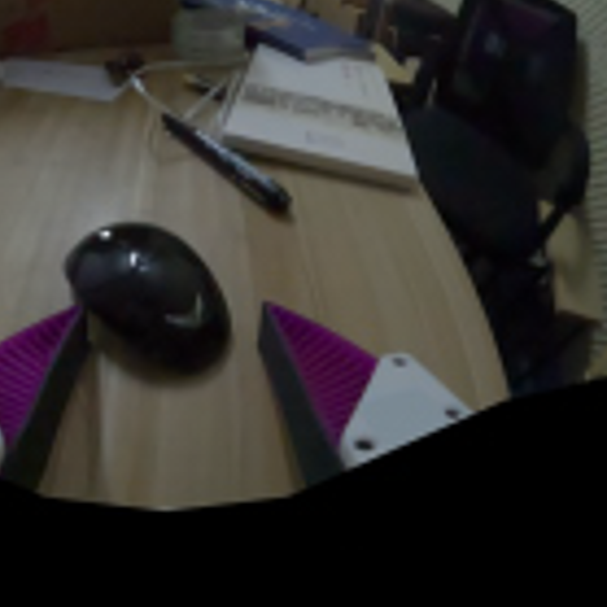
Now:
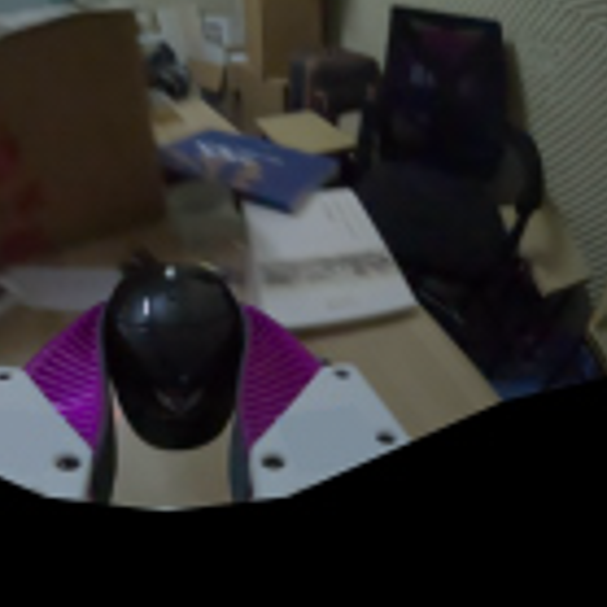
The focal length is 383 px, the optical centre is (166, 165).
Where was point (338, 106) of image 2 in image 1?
[408, 49]
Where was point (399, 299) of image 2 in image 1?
[398, 165]
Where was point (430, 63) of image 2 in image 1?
[502, 24]
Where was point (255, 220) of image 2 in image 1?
[262, 56]
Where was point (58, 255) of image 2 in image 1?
[56, 54]
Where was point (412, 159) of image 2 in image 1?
[466, 115]
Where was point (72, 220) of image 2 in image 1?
[77, 20]
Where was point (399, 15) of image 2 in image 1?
out of view
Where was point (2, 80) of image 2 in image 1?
out of view
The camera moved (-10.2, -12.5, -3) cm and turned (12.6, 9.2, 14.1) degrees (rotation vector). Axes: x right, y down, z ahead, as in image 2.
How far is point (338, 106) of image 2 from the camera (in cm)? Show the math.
Same point in image 1: (408, 49)
Lens distortion: too large to triangulate
Depth by eye: about 165.3 cm
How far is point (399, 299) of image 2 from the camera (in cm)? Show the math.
Same point in image 1: (398, 165)
Lens distortion: too large to triangulate
Depth by eye: about 34.2 cm
